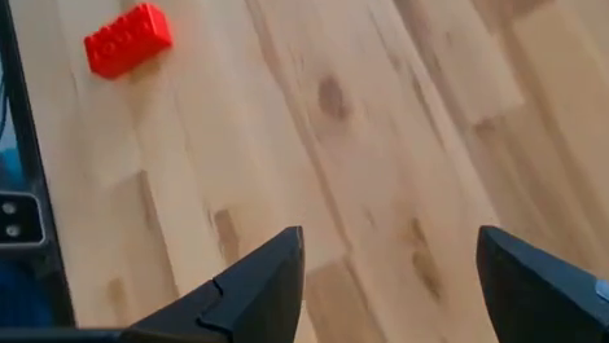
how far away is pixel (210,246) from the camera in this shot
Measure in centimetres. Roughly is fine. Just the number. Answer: 30
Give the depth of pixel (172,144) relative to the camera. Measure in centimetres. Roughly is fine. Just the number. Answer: 33
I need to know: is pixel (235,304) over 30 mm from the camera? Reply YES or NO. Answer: YES
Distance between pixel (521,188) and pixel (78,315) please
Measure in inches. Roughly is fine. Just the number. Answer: 13
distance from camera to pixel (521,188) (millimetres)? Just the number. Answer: 230
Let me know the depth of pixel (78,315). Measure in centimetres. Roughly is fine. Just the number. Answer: 34
